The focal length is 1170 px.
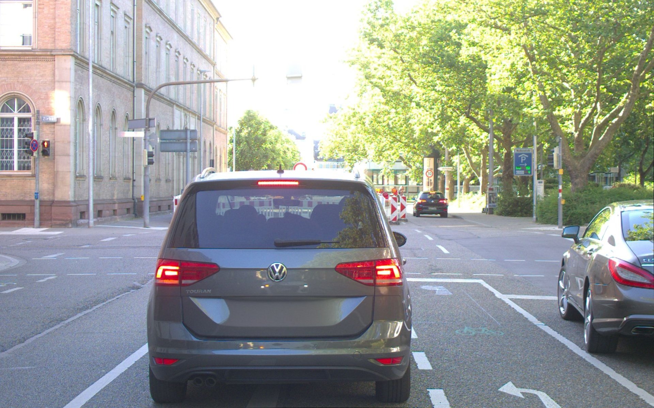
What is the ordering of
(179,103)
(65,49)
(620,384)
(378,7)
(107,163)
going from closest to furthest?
(620,384)
(65,49)
(107,163)
(179,103)
(378,7)

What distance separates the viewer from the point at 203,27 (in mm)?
71075

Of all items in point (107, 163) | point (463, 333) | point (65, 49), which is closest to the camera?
point (463, 333)

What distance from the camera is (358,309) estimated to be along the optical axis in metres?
7.30

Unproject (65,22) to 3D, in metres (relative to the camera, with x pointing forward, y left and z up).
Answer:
(39.87, 8.86, 6.02)

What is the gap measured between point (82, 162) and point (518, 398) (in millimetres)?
33126

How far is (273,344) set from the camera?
286 inches

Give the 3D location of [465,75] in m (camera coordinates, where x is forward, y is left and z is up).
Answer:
(61.56, -7.42, 6.50)

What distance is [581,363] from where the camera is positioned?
33.4 ft

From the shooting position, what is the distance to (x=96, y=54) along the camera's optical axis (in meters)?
42.4

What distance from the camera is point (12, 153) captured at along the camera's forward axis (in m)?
40.3

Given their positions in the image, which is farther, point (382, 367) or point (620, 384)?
point (620, 384)

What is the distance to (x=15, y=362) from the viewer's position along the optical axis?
10.1m

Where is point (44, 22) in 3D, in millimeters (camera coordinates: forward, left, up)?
(39960, 9594, 6040)

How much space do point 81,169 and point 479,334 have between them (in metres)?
29.8

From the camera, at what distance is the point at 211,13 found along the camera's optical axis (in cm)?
7455

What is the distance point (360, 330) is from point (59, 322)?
21.8ft

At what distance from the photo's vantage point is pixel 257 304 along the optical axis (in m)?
7.27

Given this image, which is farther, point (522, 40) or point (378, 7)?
point (378, 7)

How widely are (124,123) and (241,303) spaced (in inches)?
1653

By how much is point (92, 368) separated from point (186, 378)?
2.67 m

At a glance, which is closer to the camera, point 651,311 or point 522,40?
point 651,311

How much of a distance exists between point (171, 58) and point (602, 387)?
51.1 meters
